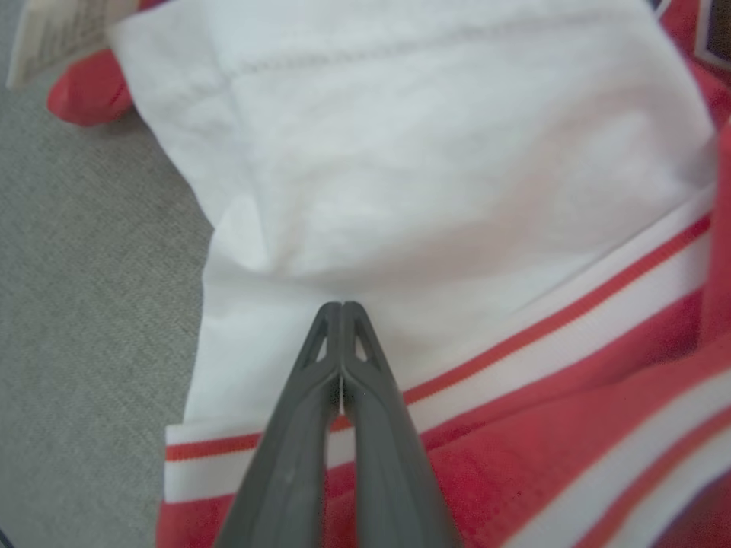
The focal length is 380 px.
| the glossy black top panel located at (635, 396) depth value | Not in this picture |
| camera-to-point at (218, 171) distance | 77mm |
| the point at (197, 213) range from camera | 110mm |
